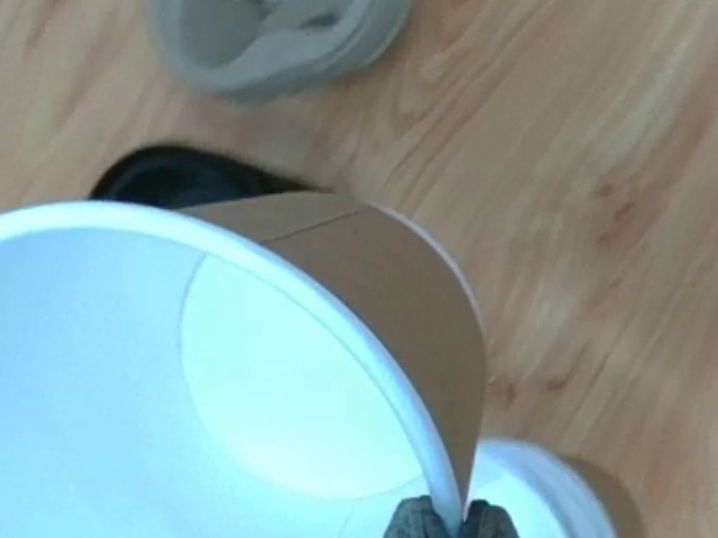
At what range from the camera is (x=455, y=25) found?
0.49m

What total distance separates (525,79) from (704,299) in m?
0.12

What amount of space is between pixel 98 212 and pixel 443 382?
0.154 feet

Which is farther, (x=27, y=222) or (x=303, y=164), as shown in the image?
(x=303, y=164)

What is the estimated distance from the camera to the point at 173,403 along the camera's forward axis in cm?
20.4

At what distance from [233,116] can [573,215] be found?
16.8 centimetres

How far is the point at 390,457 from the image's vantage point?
203mm

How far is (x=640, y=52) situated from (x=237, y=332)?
296 millimetres

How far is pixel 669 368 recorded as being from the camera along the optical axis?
0.43 m

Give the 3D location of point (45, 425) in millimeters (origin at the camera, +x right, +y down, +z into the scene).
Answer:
(-49, 25, 185)

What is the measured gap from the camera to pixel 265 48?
453mm

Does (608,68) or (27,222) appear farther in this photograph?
(608,68)

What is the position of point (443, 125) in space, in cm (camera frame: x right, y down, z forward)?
(3.6, -5.9, 48.6)

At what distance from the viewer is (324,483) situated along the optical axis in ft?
0.68

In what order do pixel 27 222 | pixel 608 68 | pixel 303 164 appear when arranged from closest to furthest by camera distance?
pixel 27 222 < pixel 608 68 < pixel 303 164

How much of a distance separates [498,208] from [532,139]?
0.03 metres

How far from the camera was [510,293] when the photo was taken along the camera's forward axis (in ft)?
1.53

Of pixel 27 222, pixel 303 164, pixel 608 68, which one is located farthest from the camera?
pixel 303 164

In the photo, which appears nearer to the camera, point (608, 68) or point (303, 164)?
point (608, 68)

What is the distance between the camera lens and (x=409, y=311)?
0.15 metres

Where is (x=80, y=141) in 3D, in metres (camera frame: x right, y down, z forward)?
(-0.132, -0.060, 0.576)

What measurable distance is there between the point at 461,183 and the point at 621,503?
0.480 ft

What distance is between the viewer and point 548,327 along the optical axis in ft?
1.50
